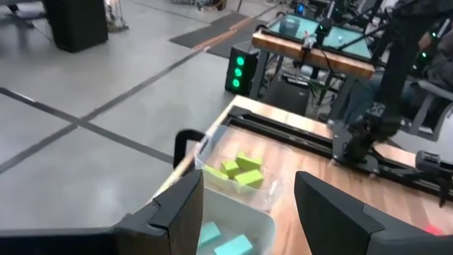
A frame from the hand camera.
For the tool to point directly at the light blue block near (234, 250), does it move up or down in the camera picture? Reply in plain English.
Seen from the hand camera, aiming at the light blue block near (234, 250) calls for a shift down.
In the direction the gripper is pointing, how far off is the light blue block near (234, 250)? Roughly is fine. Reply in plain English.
Depth-wise, along the approach, the light blue block near (234, 250) lies in front of the fingers by 9 inches.
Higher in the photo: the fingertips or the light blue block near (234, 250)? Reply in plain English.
In the photo, the fingertips appear higher than the light blue block near (234, 250).
